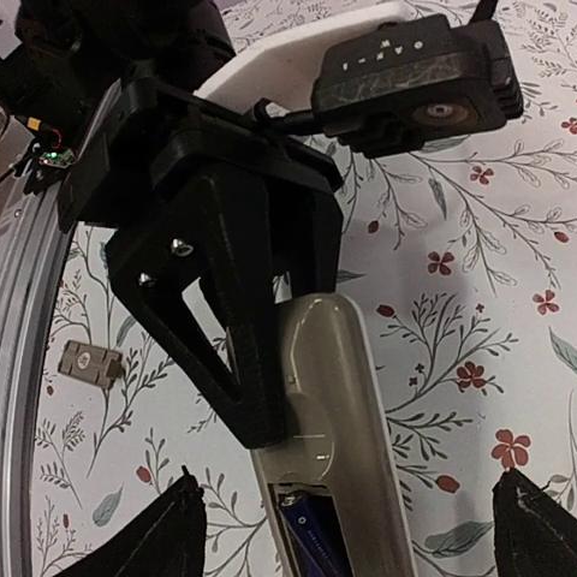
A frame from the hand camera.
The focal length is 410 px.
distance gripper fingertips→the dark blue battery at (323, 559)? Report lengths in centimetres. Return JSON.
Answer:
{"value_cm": 3.3}
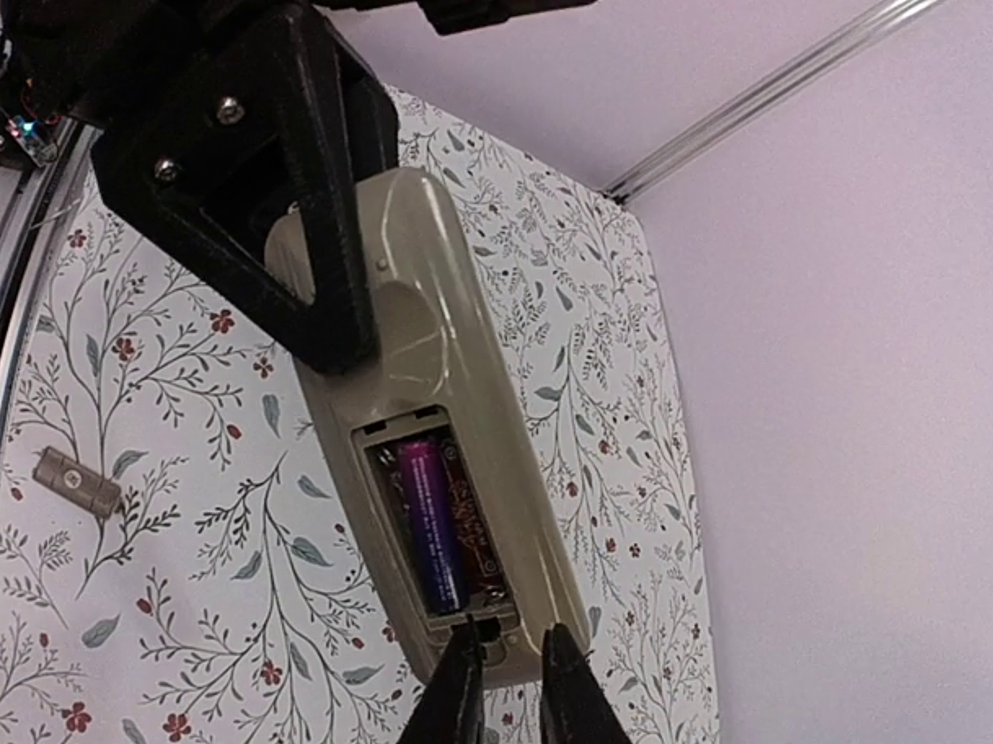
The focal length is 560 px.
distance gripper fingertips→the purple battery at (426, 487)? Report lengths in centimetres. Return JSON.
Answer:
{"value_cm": 4.1}
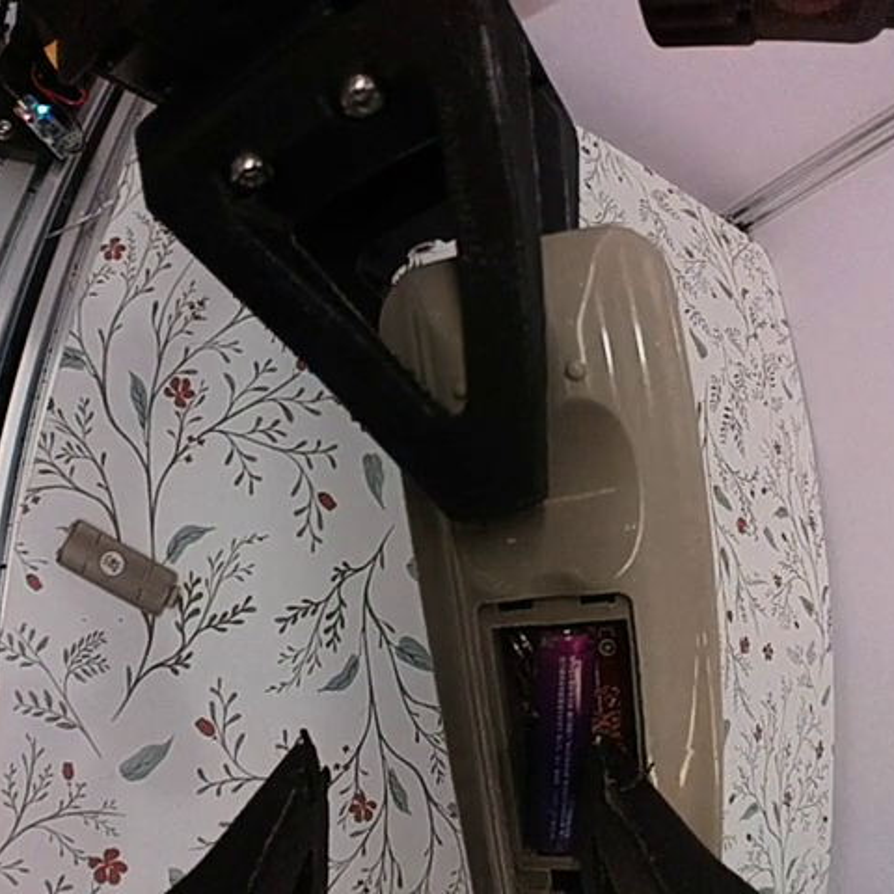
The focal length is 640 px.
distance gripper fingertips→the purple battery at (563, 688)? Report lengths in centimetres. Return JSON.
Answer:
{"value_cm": 2.3}
